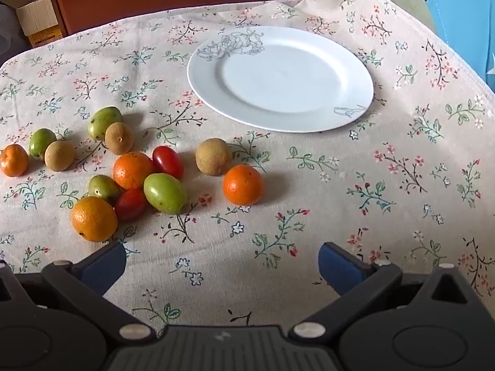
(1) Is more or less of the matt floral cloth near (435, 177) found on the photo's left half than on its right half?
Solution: less
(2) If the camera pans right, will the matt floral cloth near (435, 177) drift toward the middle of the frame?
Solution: yes
